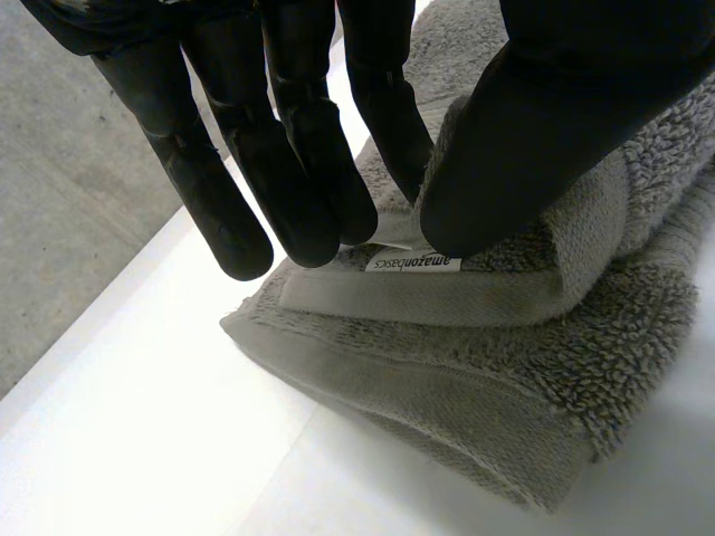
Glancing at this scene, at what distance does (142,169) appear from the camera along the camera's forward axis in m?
0.624

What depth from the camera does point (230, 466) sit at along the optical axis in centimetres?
18.0

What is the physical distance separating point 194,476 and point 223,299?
13.4 centimetres

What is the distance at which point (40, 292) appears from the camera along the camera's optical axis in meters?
0.559

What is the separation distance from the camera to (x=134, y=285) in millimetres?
497

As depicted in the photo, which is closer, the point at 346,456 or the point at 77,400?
the point at 346,456

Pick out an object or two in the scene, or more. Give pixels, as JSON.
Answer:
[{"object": "towel", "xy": [468, 380]}]

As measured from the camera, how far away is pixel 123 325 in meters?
0.414

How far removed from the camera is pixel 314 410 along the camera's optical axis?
176 millimetres

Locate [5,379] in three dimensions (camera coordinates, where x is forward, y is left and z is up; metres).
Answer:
(0.542, 0.441, -0.134)

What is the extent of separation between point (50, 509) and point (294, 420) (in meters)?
0.183

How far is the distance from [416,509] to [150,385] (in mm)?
214

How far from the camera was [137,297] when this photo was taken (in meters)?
0.446

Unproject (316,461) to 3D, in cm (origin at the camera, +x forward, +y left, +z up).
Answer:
(15.7, 1.5, -6.9)

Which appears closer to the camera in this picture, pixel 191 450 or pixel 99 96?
pixel 191 450

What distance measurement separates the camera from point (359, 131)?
369 millimetres

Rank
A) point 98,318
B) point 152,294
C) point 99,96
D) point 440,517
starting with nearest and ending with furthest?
1. point 440,517
2. point 152,294
3. point 98,318
4. point 99,96

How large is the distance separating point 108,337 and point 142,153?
1.049 feet
